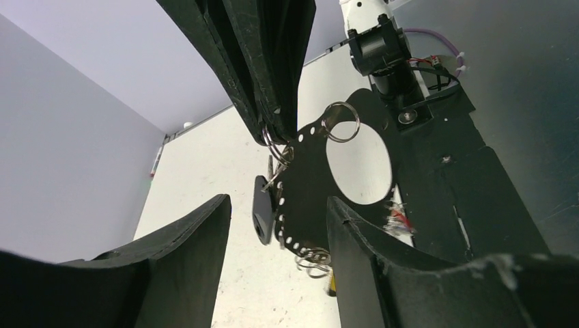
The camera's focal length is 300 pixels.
Question: how far is the surface at (565, 225) from the surface at (517, 153) in real life
Answer: 10.2 centimetres

Question: What's the depth of the surface at (37, 84) in this frame?
Answer: 75.2 centimetres

Question: Does the camera see the surface at (390, 270) from a shorter distance than the surface at (123, 236)? Reply YES or NO.
Answer: YES

Question: Of the surface at (517, 153) and the surface at (565, 225), which one is farther from the camera?
Answer: the surface at (517, 153)

Question: The surface at (306, 302) — depth?
Answer: 43.2 centimetres

Question: depth from camera for the surface at (176, 111)
Answer: 99.4 centimetres

